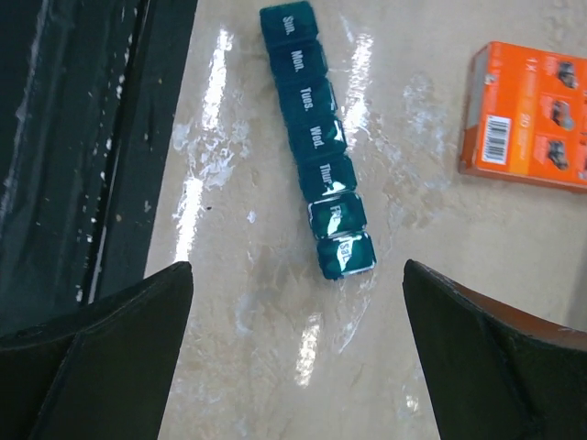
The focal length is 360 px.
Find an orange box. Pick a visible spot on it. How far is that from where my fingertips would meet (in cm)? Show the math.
Where the fingertips would meet: at (297, 269), depth ≈ 14.9 cm
Orange box: at (525, 135), depth ≈ 26.9 cm
Forward = object depth - fingertip depth = 26.9 - 14.9 = 12.0 cm
Right of the fingertips ≈ 17.1 cm
Down from the fingertips ≈ -8.6 cm
Straight-line distance = sqrt(forward^2 + right^2 + down^2) = sqrt(12.0^2 + 17.1^2 + (-8.6)^2) = 22.6 cm
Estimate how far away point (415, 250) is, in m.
0.286
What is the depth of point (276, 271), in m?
0.277
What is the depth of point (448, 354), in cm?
10.5
